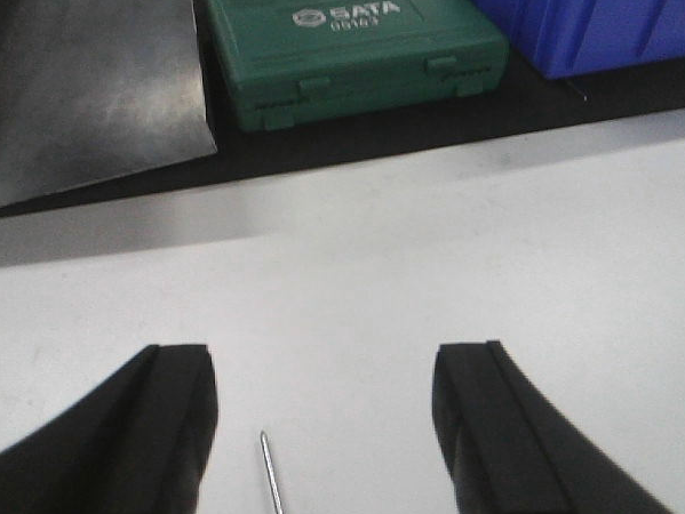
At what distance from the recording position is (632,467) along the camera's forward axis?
44.3 centimetres

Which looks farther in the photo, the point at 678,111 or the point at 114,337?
the point at 678,111

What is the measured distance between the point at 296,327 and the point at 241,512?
16.5 cm

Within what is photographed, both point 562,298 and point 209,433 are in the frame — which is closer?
point 209,433

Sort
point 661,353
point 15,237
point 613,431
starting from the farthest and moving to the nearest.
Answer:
1. point 15,237
2. point 661,353
3. point 613,431

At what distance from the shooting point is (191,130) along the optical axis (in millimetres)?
587

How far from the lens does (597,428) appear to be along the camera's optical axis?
18.24 inches

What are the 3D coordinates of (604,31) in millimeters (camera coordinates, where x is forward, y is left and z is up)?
(699, -320, 277)

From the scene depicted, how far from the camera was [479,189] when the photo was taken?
65.6 centimetres

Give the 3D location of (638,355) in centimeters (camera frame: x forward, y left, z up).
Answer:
(50.8, -25.8, -8.6)

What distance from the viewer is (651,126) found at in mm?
735

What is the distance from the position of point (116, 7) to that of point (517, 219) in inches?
26.04

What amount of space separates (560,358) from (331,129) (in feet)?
1.197

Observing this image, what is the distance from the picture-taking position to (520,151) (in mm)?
702

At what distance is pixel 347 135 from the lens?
2.254ft

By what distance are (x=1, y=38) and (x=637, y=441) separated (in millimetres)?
916

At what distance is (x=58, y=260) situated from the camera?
0.580m

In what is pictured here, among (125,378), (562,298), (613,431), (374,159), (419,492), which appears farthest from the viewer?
(374,159)

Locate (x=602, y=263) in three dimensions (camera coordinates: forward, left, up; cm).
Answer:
(58.1, -26.1, -0.6)

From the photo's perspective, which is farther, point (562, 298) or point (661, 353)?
point (562, 298)

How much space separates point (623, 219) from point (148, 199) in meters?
0.527

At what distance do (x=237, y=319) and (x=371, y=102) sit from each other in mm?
316

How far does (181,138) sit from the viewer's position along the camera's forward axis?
0.583 metres
